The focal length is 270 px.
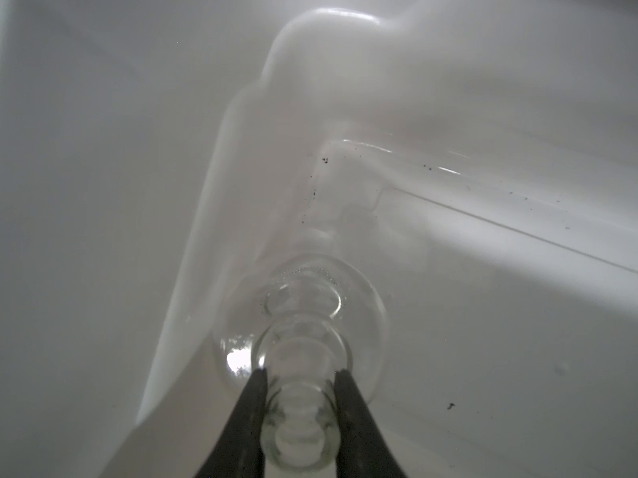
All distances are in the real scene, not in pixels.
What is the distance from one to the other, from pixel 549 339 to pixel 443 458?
0.346 ft

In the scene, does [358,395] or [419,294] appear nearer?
[358,395]

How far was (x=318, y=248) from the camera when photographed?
200 millimetres

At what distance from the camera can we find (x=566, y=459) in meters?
0.188

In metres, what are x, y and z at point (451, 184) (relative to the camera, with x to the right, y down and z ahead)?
(0.088, -0.035, 0.185)

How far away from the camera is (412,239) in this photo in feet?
0.629

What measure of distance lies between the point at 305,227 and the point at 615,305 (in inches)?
7.82

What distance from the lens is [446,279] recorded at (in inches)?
7.50

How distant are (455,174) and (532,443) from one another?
0.570 feet

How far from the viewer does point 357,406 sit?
76 mm

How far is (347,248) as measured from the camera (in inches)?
7.78

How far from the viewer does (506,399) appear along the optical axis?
19.0cm

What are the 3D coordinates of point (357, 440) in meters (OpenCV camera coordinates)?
(0.009, 0.045, 0.066)

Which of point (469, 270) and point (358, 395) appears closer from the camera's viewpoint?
point (358, 395)

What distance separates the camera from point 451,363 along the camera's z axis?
193mm

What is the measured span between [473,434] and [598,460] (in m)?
0.072
